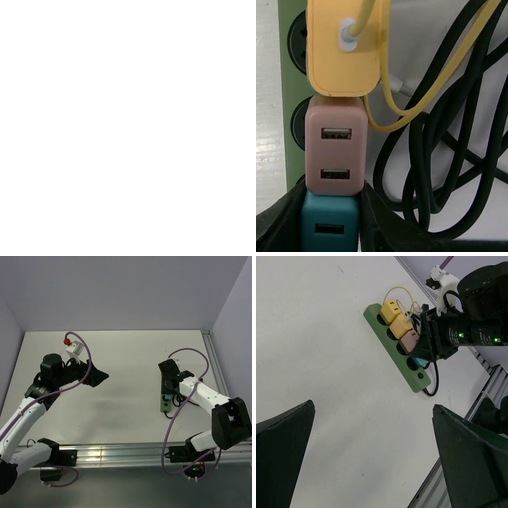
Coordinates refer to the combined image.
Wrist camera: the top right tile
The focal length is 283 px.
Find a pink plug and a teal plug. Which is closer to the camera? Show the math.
Pink plug: pixel (336, 154), depth ≈ 11.7 cm
Teal plug: pixel (329, 238), depth ≈ 7.7 cm
Compare the depths: 7.7 < 11.7
Closer to the camera: teal plug
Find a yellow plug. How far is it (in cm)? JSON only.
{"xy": [340, 49], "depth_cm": 10.3}
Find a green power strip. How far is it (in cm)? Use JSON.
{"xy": [291, 70], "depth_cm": 15.1}
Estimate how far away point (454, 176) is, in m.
0.188
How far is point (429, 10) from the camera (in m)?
0.169
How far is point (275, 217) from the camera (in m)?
0.092
